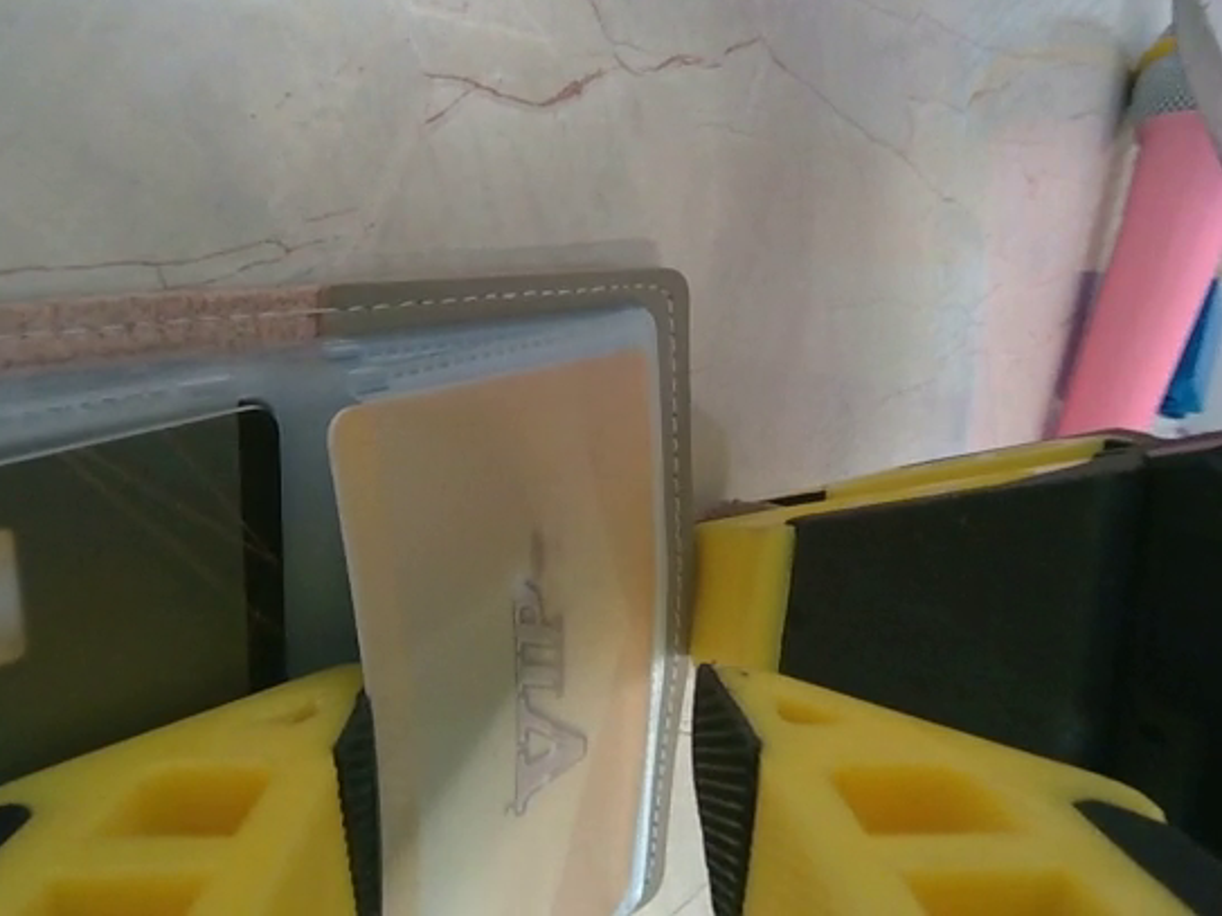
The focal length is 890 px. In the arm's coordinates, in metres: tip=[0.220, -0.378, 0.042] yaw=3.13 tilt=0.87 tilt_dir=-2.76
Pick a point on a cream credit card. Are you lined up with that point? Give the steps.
Cream credit card: pixel (511, 669)
Spot straight below the gripper: (498, 688)
Gap right in the picture ≈ 0.003 m
Gap up in the picture ≈ 0.001 m
Picture right, in the arm's axes = (cos(yaw), sin(yaw)) = (cos(3.13), sin(3.13)) = (-1.000, 0.012)
Picture up, in the arm's axes = (-sin(yaw), cos(yaw)) = (-0.012, -1.000)
Move = gap right × picture right + gap up × picture up = 0.003 × (-1.000, 0.012) + 0.001 × (-0.012, -1.000) = (-0.003, -0.001) m
Goal = tip + move = (0.220, -0.378) + (-0.003, -0.001) = (0.217, -0.379) m
Length of the move = √((-0.003)² + (-0.001)²) = 0.003 m
Lined up (within 0.02 m)? 0.003 < 0.02, so yes
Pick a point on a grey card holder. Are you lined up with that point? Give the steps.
Grey card holder: pixel (491, 304)
Spot straight below the gripper: (498, 688)
Gap right in the picture ≈ 0.014 m
Gap up in the picture ≈ 0.041 m
Picture right, in the arm's axes = (cos(yaw), sin(yaw)) = (cos(3.13), sin(3.13)) = (-1.000, 0.012)
Picture up, in the arm's axes = (-sin(yaw), cos(yaw)) = (-0.012, -1.000)
Move = gap right × picture right + gap up × picture up = 0.014 × (-1.000, 0.012) + 0.041 × (-0.012, -1.000) = (-0.014, -0.041) m
Goal = tip + move = (0.220, -0.378) + (-0.014, -0.041) = (0.206, -0.419) m
Length of the move = √((-0.014)² + (-0.041)²) = 0.043 m
Lined up (within 0.02 m)? 0.043 ≥ 0.02, so no
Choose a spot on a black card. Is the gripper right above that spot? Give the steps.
Black card: pixel (39, 624)
Spot straight below the gripper: (498, 688)
Gap right in the picture ≈ -0.041 m
Gap up in the picture ≈ 0.018 m
Picture right, in the arm's axes = (cos(yaw), sin(yaw)) = (cos(3.13), sin(3.13)) = (-1.000, 0.012)
Picture up, in the arm's axes = (-sin(yaw), cos(yaw)) = (-0.012, -1.000)
Move = gap right × picture right + gap up × picture up = -0.041 × (-1.000, 0.012) + 0.018 × (-0.012, -1.000) = (0.041, -0.018) m
Goal = tip + move = (0.220, -0.378) + (0.041, -0.018) = (0.261, -0.396) m
Length of the move = √(0.041² + (-0.018)²) = 0.045 m
Lined up (within 0.02 m)? 0.045 ≥ 0.02, so no
